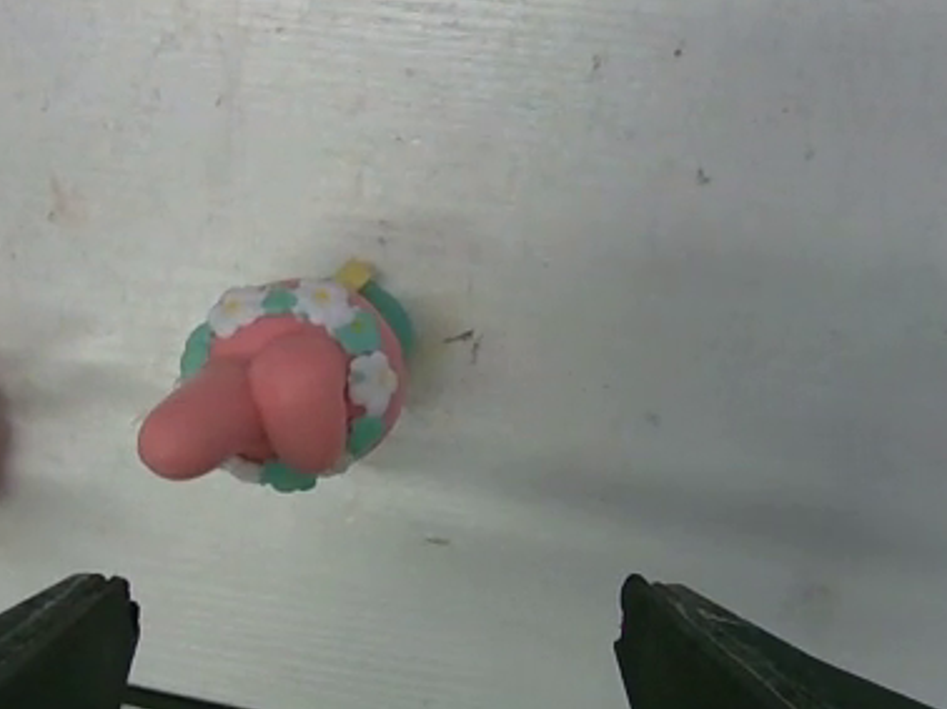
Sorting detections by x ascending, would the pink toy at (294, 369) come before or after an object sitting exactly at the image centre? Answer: before
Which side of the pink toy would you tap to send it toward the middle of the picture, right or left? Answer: left
